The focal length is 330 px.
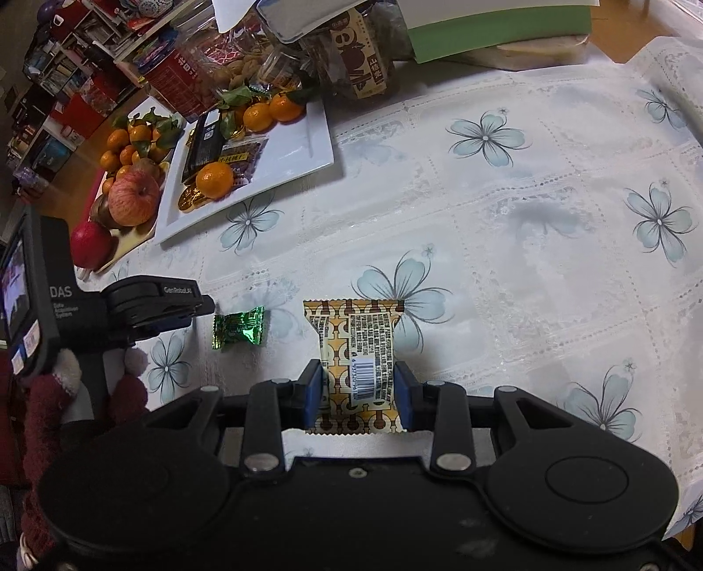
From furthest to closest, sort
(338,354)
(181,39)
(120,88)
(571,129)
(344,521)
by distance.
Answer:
(120,88) → (181,39) → (571,129) → (338,354) → (344,521)

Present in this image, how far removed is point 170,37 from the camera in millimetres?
321

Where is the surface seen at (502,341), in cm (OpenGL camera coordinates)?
(9.9, -3.7, -21.2)

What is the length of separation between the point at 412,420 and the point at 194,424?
0.209ft

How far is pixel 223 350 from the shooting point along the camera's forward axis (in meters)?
0.282

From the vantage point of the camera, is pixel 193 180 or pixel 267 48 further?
pixel 267 48

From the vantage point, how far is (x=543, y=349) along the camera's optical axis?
198 mm

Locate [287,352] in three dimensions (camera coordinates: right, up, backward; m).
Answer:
(-0.060, -0.052, -0.261)

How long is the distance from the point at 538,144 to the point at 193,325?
381 mm

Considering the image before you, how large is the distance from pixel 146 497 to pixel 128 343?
0.604 feet

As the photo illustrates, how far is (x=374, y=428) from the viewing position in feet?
0.440

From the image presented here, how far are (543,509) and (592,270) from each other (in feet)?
0.740

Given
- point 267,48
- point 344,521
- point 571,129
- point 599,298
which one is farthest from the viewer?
point 267,48

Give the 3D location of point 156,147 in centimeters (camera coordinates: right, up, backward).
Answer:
(-32.3, 22.3, -41.0)

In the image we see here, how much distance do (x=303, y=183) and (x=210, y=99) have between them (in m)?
0.285

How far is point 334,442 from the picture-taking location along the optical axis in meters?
0.224

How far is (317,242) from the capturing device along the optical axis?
287mm

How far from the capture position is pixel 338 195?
11.76 inches

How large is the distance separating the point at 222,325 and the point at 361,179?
18.8 centimetres

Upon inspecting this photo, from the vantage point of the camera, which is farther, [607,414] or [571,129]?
[571,129]

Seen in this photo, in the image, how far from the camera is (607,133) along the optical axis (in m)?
0.231

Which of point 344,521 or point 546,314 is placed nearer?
point 344,521

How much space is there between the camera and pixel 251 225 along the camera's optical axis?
0.321 m
